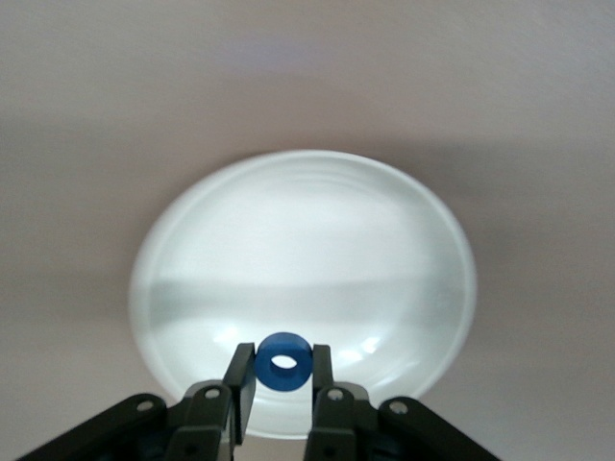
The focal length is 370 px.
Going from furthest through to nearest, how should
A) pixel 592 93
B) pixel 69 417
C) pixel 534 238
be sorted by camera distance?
pixel 69 417 > pixel 534 238 > pixel 592 93

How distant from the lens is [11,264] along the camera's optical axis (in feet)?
0.726

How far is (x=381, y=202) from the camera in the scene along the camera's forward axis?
218 millimetres

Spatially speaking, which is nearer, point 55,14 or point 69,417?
point 55,14

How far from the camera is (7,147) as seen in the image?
0.197m

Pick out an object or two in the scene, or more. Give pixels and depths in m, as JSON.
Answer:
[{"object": "beige plate", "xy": [299, 241], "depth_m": 0.226}]

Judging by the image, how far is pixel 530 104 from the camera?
21.0cm

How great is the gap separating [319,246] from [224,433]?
5.60 inches

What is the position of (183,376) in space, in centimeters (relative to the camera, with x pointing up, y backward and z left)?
(-9.2, -23.5, 8.0)

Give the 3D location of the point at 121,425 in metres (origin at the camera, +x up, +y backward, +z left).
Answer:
(-0.053, -0.101, 0.052)

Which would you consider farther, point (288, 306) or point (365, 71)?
point (288, 306)

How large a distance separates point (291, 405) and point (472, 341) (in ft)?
0.455

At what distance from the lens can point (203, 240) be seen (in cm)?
21.4

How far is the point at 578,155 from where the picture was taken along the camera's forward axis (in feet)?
0.734

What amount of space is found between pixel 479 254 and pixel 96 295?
24.8 centimetres

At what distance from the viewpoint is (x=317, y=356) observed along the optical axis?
144 mm

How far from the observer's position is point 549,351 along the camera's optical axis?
278 millimetres

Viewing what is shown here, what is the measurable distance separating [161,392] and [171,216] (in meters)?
0.135
